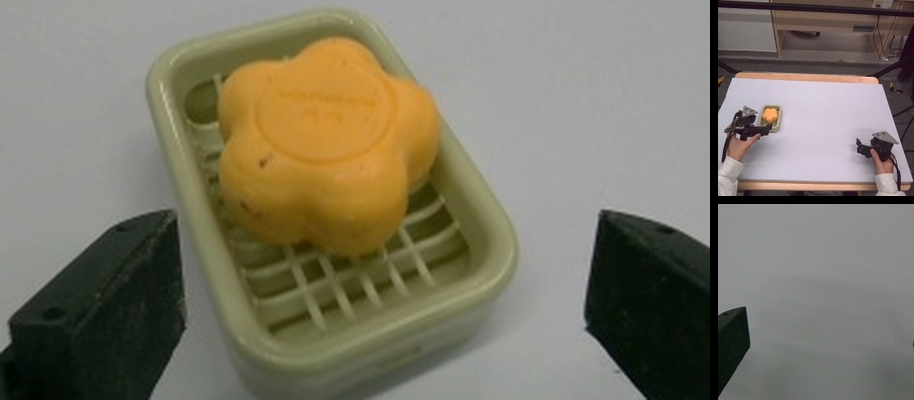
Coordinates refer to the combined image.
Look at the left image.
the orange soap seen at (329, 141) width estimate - 62 mm
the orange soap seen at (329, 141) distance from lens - 137 mm
